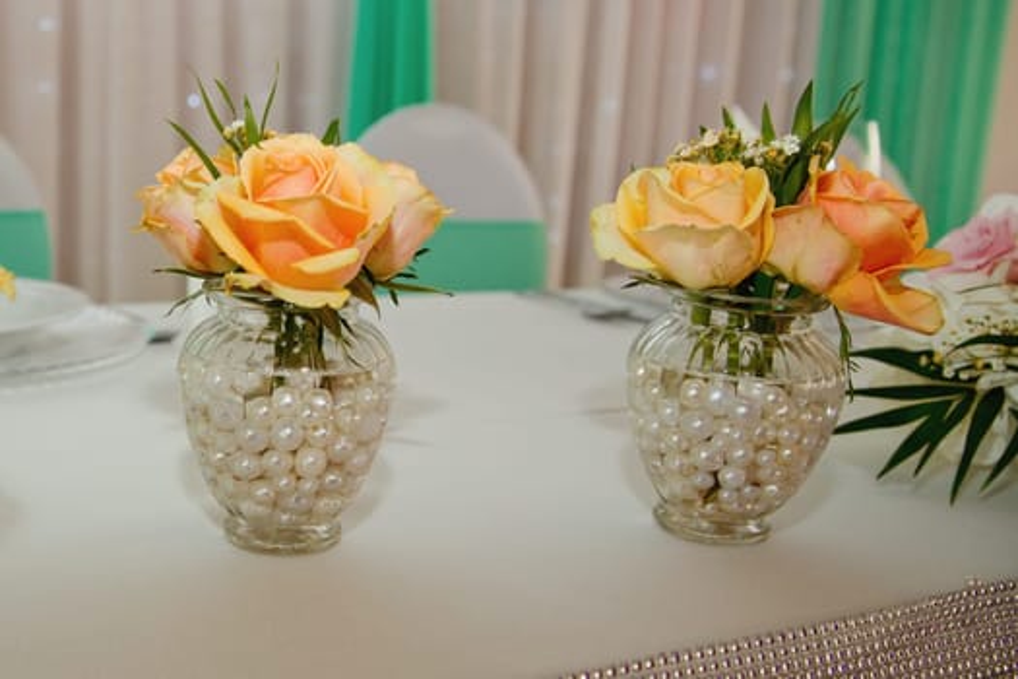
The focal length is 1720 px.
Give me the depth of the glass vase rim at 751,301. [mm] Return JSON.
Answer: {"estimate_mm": 799}
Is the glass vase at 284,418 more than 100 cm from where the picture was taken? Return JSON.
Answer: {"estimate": false}
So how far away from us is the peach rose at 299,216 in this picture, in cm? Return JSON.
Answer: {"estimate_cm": 72.2}
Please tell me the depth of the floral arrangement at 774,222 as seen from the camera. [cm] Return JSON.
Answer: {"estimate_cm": 78.1}
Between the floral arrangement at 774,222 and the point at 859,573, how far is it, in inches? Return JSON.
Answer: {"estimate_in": 6.9}
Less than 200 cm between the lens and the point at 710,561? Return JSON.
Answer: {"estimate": true}
